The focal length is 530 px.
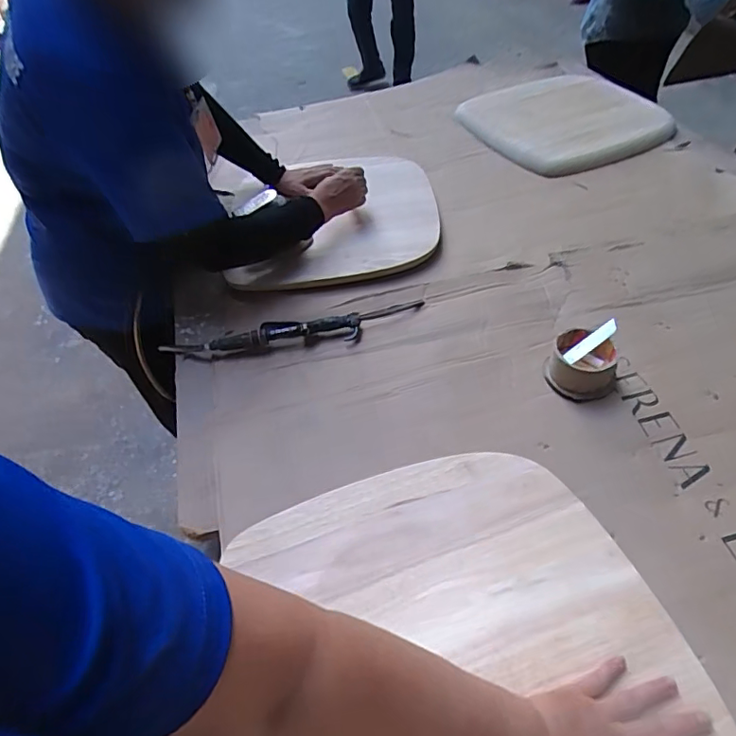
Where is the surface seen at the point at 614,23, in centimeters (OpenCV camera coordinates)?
(71.9, -100.7, 155.4)

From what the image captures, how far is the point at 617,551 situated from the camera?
0.555 metres

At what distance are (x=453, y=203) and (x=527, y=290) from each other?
0.286 meters

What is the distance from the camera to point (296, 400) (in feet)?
2.489

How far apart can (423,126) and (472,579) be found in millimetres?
1135

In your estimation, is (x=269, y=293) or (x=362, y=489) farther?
(x=269, y=293)

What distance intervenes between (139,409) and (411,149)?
129.9 cm

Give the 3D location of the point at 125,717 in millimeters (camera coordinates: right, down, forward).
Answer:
(-102, 147, 224)

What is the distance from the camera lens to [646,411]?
691 millimetres

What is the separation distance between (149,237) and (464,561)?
2.327ft

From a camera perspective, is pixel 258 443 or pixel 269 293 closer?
pixel 258 443

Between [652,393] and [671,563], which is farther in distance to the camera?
[652,393]

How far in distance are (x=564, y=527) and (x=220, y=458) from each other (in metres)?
0.438

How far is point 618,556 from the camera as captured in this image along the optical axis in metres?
0.552

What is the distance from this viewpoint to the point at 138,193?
85.8 cm

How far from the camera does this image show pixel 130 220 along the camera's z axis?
2.871 ft

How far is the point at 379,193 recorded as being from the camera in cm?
106.8

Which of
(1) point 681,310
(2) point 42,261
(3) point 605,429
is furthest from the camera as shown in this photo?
(2) point 42,261

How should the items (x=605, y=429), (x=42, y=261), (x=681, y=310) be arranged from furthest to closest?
(x=42, y=261)
(x=681, y=310)
(x=605, y=429)

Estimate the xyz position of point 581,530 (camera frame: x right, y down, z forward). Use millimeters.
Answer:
(231, 175, 575)

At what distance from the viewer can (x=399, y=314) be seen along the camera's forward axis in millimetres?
861

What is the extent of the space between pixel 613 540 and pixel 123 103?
0.968 metres

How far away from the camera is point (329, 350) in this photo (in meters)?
0.834
